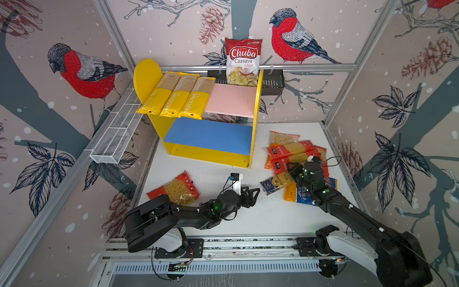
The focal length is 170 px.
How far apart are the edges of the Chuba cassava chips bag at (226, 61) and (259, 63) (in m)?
0.170
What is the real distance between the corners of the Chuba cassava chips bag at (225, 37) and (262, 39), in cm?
18.7
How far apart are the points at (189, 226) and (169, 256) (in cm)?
30.1
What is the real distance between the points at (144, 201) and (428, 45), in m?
1.332
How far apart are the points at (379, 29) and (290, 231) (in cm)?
100.5
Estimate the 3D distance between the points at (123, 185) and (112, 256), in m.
0.302
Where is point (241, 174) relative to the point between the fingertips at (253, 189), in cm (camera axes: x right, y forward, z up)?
-6.1, -6.0, 8.1
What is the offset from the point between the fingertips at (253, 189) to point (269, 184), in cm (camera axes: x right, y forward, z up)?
9.1, 9.0, -0.3
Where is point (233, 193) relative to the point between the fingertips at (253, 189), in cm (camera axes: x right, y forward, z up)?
-9.2, -15.8, 3.2
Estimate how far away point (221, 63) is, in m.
0.966
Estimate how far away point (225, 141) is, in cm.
94.6
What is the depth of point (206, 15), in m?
0.791
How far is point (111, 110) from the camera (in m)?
0.793
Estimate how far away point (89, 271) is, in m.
0.664
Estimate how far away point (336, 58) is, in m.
0.923
